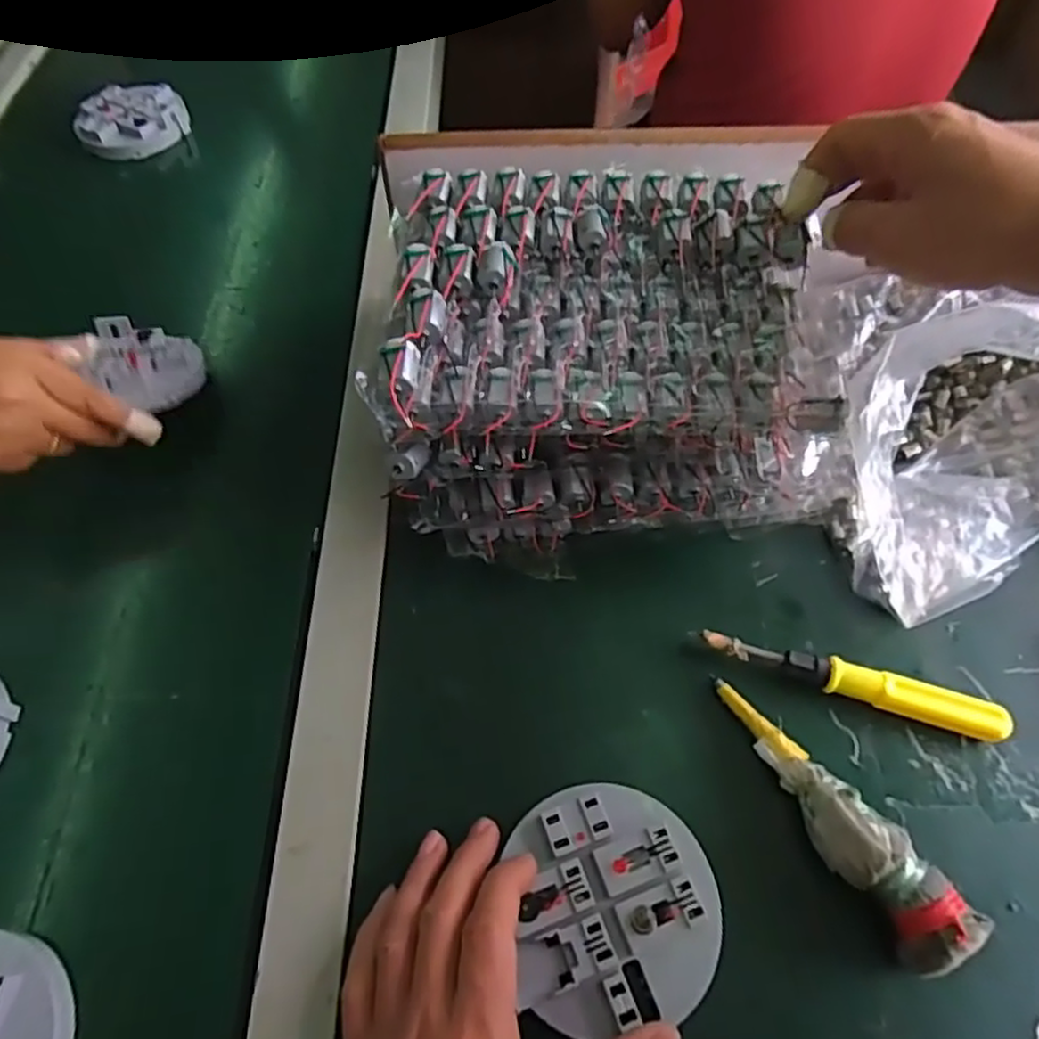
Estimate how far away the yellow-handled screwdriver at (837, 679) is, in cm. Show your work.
Opposite edges: (698, 635), (1013, 730)
True size parallel to the image plane ~ 18.0 cm
Apparent size = sqrt((1013 - 698)**2 + (730 - 635)**2) = 329 px
Focal length ~ 690 px
Distance from the camera = focal length * true size / apparent size = 690 * 18.0 / 329 = 37.8 cm
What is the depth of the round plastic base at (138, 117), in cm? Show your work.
Opposite edges: (71, 124), (190, 120)
True size parallel to the image plane ~ 11.9 cm
Apparent size = sqrt((190 - 71)**2 + (124 - 120)**2) = 119 px
Distance from the camera = focal length * true size / apparent size = 690 * 11.9 / 119 = 69.0 cm
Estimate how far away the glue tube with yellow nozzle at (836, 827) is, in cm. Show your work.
Opposite edges: (713, 680), (976, 954)
True size parallel to the image plane ~ 18.7 cm
Apparent size = sqrt((976 - 713)**2 + (954 - 680)**2) = 380 px
Distance from the camera = focal length * true size / apparent size = 690 * 18.7 / 380 = 34.0 cm
